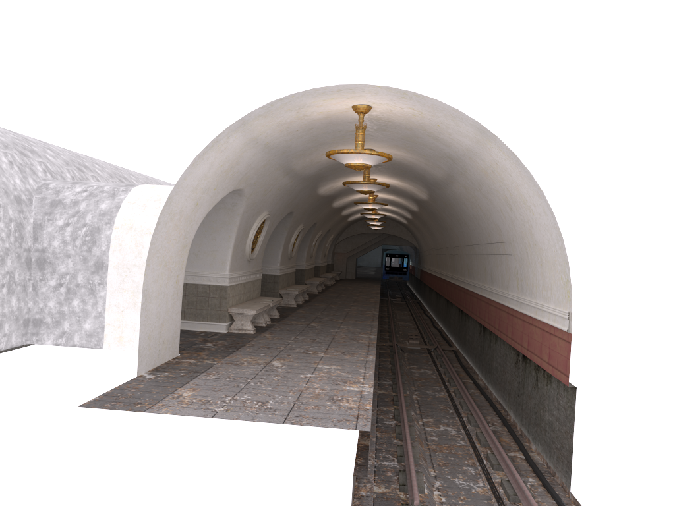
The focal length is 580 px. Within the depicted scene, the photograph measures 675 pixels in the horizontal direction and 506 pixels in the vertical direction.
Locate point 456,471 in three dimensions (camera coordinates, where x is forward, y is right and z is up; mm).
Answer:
(8166, 1662, -3053)

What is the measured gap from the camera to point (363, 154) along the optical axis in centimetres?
835

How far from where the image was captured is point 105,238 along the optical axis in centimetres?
959

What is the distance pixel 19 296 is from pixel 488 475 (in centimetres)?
765

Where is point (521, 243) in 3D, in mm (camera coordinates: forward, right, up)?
(9643, 3028, 158)

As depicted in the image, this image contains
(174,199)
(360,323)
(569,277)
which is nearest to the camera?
(569,277)

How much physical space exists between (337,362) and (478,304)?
19.6 feet

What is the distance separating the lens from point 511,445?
909 cm

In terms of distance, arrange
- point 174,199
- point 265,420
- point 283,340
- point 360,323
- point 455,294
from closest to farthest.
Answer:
point 265,420
point 174,199
point 283,340
point 360,323
point 455,294

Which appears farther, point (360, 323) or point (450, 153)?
point (360, 323)

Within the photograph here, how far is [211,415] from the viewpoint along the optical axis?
625 centimetres

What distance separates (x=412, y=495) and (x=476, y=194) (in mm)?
6208

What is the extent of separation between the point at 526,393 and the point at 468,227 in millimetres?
5467

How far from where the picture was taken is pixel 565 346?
7595mm

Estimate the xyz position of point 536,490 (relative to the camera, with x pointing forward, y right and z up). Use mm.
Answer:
(7344, 2497, -2986)

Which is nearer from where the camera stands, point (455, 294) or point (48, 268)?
point (48, 268)

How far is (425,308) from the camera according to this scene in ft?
103

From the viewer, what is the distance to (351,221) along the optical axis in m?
33.4

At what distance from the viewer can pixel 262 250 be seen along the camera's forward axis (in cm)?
1513

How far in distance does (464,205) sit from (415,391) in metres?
4.27

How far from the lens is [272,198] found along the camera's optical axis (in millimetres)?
13299

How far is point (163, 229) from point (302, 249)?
16.0 metres
